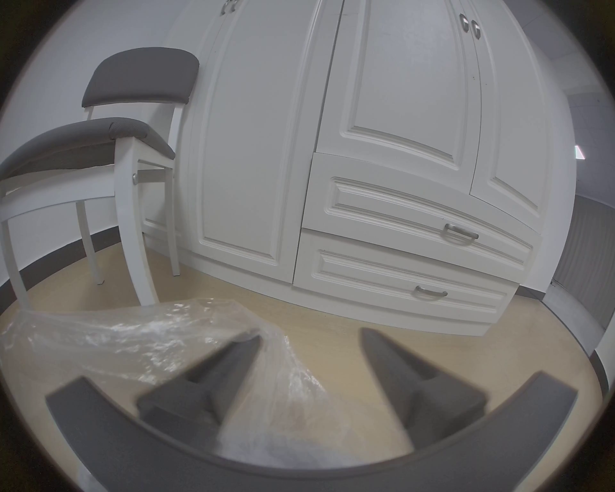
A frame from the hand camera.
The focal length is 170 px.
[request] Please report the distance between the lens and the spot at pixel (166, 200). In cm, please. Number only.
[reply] 41
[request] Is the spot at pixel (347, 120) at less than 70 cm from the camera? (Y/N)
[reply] Y
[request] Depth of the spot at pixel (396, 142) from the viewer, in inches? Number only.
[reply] 12
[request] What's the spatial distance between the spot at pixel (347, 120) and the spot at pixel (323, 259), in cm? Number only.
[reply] 34
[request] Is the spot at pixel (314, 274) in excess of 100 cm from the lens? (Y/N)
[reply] N
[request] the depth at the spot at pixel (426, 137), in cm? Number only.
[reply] 28
